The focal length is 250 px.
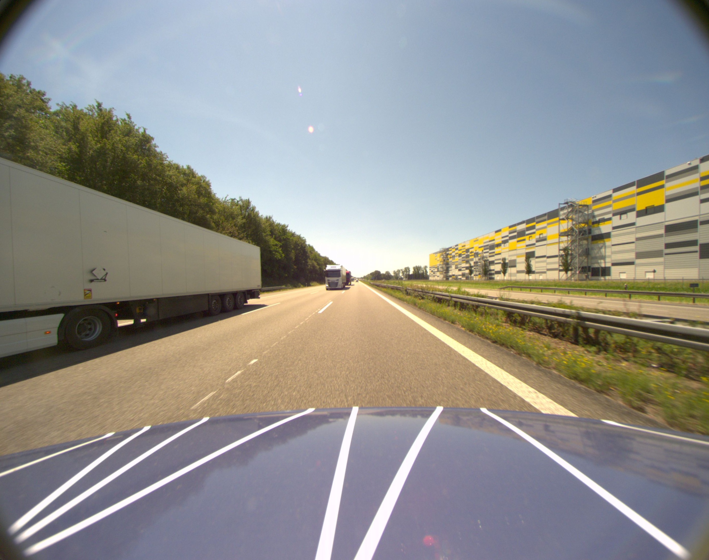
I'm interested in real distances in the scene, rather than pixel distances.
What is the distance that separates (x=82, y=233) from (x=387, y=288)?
29963mm

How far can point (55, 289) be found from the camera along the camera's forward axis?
5.44 metres

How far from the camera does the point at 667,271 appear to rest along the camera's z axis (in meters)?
62.3

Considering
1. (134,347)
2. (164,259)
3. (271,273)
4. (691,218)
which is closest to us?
(134,347)

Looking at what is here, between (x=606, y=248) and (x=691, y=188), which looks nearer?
(x=691, y=188)

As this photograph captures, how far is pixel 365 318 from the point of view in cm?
1045

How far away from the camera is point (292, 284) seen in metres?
56.9

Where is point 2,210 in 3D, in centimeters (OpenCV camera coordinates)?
(-662, -135, 466)

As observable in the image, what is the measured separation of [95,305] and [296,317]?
6464mm

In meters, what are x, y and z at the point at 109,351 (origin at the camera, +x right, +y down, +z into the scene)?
(-6.35, 1.76, 6.40)

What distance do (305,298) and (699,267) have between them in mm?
88987

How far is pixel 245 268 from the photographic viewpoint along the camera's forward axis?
1488cm

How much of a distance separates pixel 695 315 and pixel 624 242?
87399 mm

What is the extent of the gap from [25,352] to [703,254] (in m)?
98.7

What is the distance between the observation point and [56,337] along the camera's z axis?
213 inches

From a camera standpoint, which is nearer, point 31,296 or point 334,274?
point 31,296

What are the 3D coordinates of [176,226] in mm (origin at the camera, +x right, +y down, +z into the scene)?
(-6650, -2087, 9219)

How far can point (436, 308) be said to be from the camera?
1201 cm

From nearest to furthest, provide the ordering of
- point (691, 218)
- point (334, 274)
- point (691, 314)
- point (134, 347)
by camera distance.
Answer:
point (134, 347), point (691, 314), point (334, 274), point (691, 218)

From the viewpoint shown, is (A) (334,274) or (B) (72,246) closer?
(B) (72,246)

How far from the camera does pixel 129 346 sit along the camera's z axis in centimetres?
690

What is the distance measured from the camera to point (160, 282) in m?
8.36

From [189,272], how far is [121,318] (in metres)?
3.34
